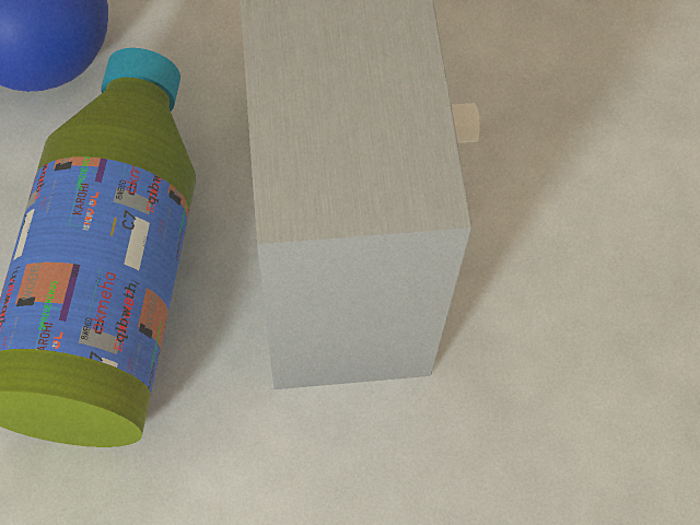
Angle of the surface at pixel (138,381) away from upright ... 21°
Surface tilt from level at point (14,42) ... 63°
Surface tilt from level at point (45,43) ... 65°
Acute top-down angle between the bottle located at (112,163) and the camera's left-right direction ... 83°
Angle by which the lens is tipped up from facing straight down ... 26°
